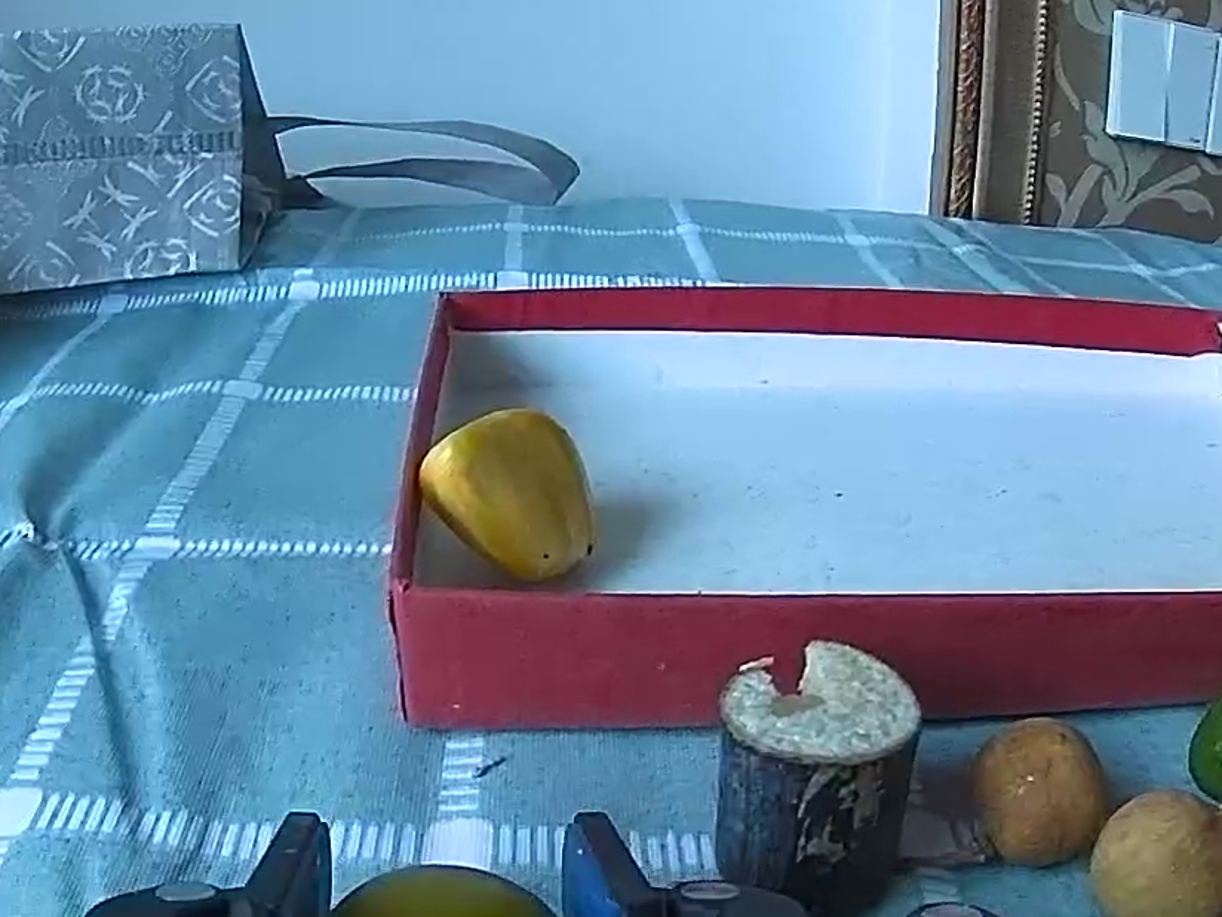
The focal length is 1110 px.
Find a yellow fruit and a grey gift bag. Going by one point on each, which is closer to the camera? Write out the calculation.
Yellow fruit: at (503, 478), depth: about 24.7 cm
Grey gift bag: at (58, 156), depth: about 47.1 cm
Comparison: 24.7 < 47.1
Closer to the camera: yellow fruit
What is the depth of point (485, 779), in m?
0.215
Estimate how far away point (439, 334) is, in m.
0.346
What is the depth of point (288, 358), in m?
0.410
